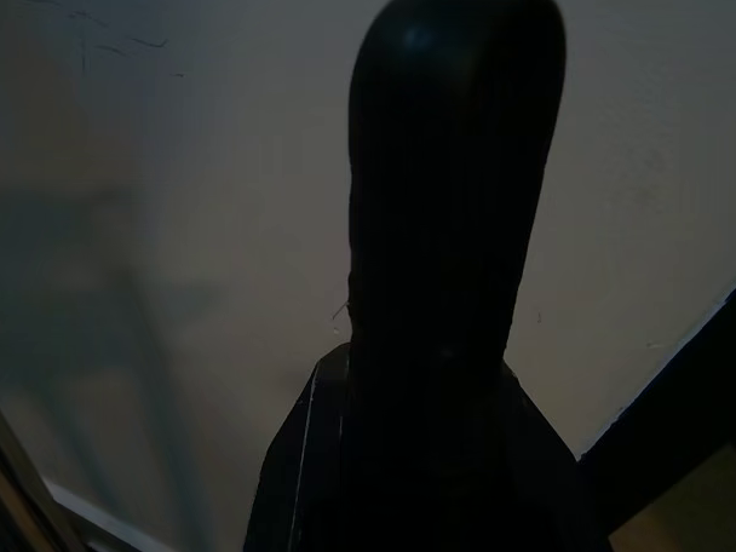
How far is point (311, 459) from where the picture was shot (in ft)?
0.23

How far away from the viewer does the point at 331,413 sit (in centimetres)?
7.5

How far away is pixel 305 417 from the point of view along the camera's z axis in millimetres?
76

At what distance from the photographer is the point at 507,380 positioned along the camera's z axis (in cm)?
8.3

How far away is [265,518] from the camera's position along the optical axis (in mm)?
65
